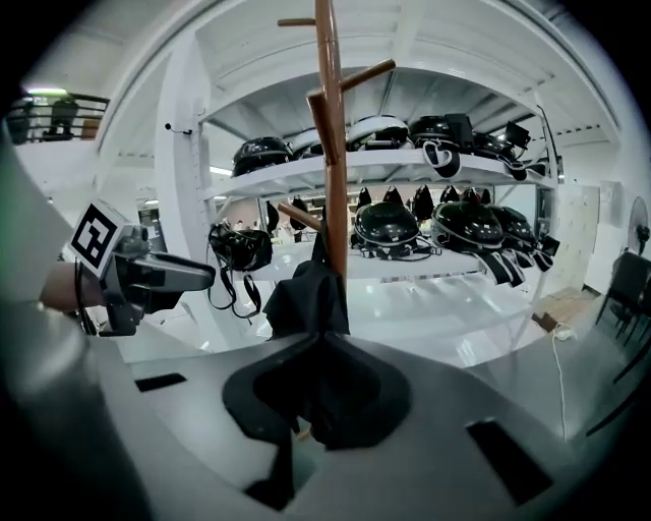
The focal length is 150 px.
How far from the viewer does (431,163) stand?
42.3cm

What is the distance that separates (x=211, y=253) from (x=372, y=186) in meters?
1.121

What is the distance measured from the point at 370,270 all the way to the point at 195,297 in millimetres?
930

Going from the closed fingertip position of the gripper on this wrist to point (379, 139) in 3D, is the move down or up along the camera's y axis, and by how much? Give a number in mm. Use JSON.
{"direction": "up", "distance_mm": 477}

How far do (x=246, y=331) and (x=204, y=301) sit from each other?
356 millimetres

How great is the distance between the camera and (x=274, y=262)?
798mm

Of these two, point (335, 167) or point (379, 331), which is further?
point (379, 331)

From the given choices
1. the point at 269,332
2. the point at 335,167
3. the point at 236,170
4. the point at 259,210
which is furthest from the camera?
the point at 259,210

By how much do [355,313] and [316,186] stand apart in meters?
0.932

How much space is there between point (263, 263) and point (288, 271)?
165mm

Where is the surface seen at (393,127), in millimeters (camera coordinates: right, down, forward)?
(242, -472, 435)

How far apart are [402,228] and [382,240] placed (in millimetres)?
104

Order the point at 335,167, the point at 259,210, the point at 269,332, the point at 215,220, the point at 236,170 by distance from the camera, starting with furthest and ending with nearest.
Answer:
the point at 259,210, the point at 269,332, the point at 215,220, the point at 236,170, the point at 335,167

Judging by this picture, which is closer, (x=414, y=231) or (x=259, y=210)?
(x=414, y=231)

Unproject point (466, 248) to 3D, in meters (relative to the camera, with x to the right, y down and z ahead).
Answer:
(0.663, -0.042, 0.583)

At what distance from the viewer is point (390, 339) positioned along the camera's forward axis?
70.5cm

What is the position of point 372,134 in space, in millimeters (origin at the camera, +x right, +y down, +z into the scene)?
(173, -460, 474)

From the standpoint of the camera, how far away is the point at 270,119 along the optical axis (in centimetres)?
72.3

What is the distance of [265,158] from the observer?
1.962ft

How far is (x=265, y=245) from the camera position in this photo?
0.743 meters

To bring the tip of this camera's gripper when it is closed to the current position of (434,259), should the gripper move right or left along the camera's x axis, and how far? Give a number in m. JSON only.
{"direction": "right", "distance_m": 0.474}

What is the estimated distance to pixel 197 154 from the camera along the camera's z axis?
567 mm

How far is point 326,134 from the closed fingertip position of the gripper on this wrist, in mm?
199

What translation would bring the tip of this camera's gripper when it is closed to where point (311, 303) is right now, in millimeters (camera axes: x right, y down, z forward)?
(-10, -1, 63)

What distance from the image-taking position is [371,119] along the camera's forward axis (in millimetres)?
490

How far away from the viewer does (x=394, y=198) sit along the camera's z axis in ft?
3.460
